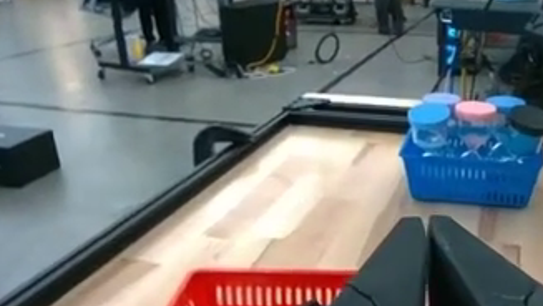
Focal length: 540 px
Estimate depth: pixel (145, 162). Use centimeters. 300.9 cm
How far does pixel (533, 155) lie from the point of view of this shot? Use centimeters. 50.7 cm
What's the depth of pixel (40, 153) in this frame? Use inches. 115.4 in
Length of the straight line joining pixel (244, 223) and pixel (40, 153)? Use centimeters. 260.6 cm
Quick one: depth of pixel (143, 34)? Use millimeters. 4787 mm
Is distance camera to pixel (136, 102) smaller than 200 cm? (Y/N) N
